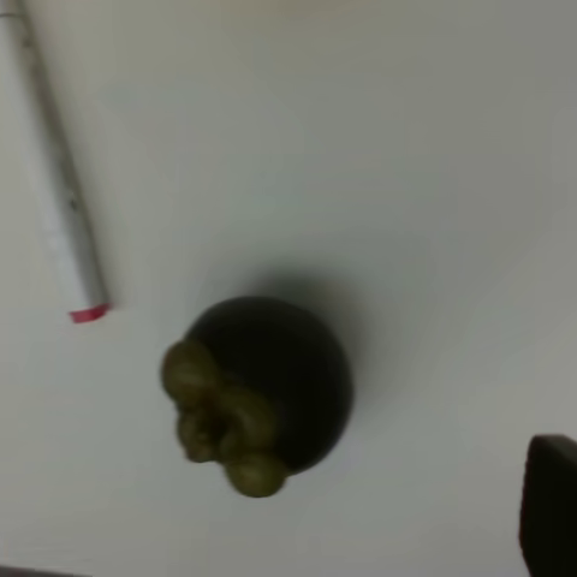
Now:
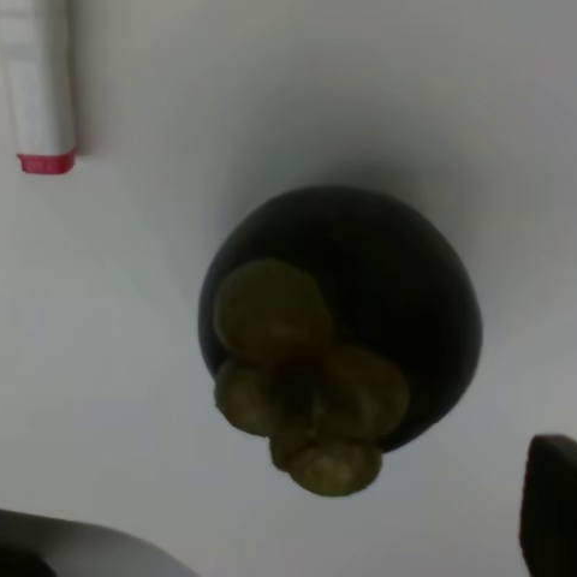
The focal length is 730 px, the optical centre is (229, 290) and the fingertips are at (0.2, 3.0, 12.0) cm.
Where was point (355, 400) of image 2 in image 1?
[238, 417]
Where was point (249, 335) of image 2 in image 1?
[173, 386]
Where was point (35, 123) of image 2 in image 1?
[73, 291]
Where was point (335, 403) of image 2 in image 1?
[235, 425]
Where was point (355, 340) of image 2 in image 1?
[243, 380]
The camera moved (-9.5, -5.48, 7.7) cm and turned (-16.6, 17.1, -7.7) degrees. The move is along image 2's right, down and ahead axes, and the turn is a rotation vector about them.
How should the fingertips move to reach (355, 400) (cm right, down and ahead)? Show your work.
Same point in image 1: (238, 417)
Lens distortion: small
With the camera's turn undone = (238, 417) rotated by (16.6, -17.1, 7.7) degrees = (11, 189)
Disparity in x = 11 - 355 = -344 px
Pixels from centre = 11 - 229 = -218 px
Depth = (focal length * move right - pixels from centre * move ahead) / disparity = (730 * (-9.5) - (-218) * 7.7) / (-344) = (-6935 - (-1678.6)) / (-344) = -5256.4 / (-344) = 15.3 cm
Right of the camera = (x - centre x) * depth / focal length = (355 - 229) * 15.3 / 730 = 2.6 cm
Down from the camera = (y - centre y) * depth / focal length = (400 - 290) * 15.3 / 730 = 2.3 cm
Offset = (right, down, depth) - fingertips = (2.6, 2.3, 15.3) - (0.2, 3.0, 12.0) = (2.4, -0.7, 3.3) cm
If I closed now, would that point be between the fingertips? no
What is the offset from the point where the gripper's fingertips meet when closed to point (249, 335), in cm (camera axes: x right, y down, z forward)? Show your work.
Same point in image 1: (173, 386)
Lens distortion: small
With the camera's turn undone = (173, 386) rotated by (16.6, -17.1, 7.7) degrees = (-59, 146)
Disparity in x = -59 - 249 = -308 px
Pixels from centre = -59 - 229 = -288 px
Depth = (focal length * move right - pixels from centre * move ahead) / disparity = (730 * (-9.5) - (-288) * 7.7) / (-308) = (-6935 - (-2217.6)) / (-308) = -4717.4 / (-308) = 15.3 cm
Right of the camera = (x - centre x) * depth / focal length = (249 - 229) * 15.3 / 730 = 0.4 cm
Down from the camera = (y - centre y) * depth / focal length = (335 - 290) * 15.3 / 730 = 0.9 cm
Offset = (right, down, depth) - fingertips = (0.4, 0.9, 15.3) - (0.2, 3.0, 12.0) = (0.2, -2.1, 3.3) cm
If I closed now, would that point be between the fingertips? no
